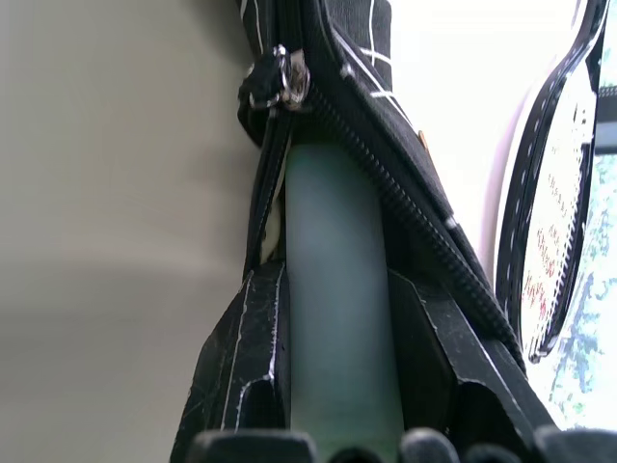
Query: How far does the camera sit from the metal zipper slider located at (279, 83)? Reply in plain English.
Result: It's roughly 8 centimetres from the lens.
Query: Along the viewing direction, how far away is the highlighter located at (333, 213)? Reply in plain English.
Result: 9 centimetres or so.
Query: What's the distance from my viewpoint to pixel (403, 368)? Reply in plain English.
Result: The depth is 7 centimetres.
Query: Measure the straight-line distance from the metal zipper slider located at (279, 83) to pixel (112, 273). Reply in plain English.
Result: It's about 6 centimetres.
